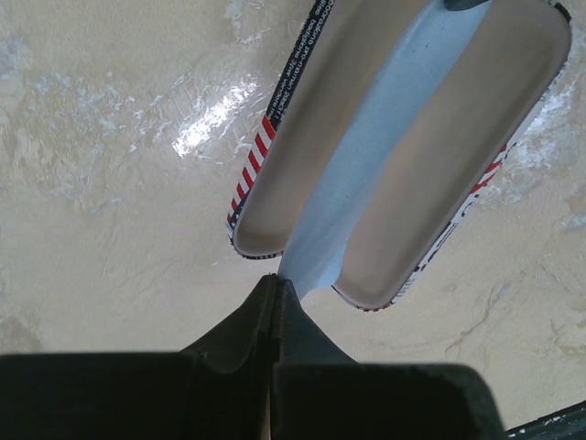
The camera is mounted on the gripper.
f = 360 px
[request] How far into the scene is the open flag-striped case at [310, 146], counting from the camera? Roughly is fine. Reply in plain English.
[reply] I'd estimate 183 millimeters.
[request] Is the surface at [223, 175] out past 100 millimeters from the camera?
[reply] yes
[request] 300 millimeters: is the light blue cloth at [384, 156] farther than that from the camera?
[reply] no
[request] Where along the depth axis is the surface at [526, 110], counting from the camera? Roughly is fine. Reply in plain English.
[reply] Depth: 146 millimeters.
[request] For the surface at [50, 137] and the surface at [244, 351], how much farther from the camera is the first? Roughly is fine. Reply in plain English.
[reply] Something like 140 millimeters.
